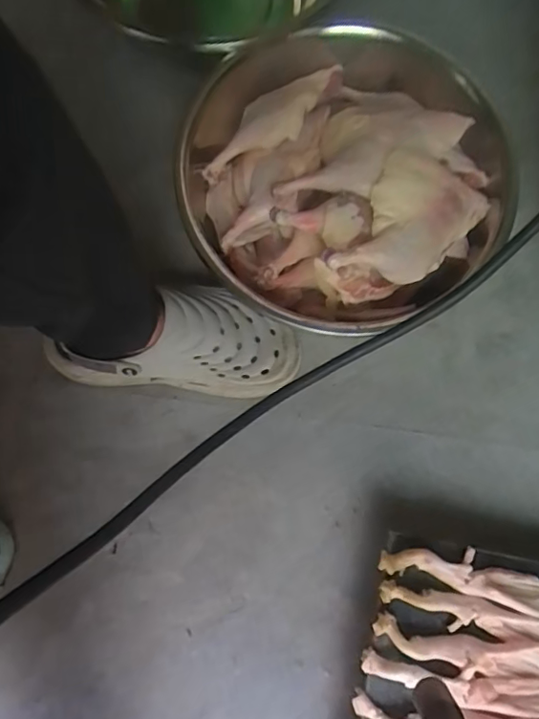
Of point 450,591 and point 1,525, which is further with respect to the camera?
point 1,525

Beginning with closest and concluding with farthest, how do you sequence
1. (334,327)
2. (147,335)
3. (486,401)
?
(147,335)
(334,327)
(486,401)

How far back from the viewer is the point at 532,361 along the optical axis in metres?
0.631

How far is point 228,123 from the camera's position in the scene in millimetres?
602

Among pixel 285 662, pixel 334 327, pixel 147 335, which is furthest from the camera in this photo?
pixel 285 662

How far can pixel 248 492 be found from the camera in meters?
0.587

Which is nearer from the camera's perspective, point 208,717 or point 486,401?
point 208,717

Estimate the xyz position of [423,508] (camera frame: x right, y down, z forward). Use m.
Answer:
(0.171, 0.164, 0.592)

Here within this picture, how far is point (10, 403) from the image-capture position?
61.0cm

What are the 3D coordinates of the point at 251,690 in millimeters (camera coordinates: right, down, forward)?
(-18, 342, 553)

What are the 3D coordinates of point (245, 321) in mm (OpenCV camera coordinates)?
(-26, -40, 564)

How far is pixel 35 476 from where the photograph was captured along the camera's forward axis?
0.589 meters

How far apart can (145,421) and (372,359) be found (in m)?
0.266

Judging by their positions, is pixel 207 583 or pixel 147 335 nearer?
pixel 147 335

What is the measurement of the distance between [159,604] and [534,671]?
0.374 meters

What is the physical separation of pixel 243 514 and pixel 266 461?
0.063 meters

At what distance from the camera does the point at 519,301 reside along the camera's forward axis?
641 mm

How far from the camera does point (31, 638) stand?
1.804ft

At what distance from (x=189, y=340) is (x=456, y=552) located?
1.095 ft

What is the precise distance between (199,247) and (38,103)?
26.8cm

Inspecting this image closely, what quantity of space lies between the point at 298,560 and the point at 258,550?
4.5cm

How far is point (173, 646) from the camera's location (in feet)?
1.848

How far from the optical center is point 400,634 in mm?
504
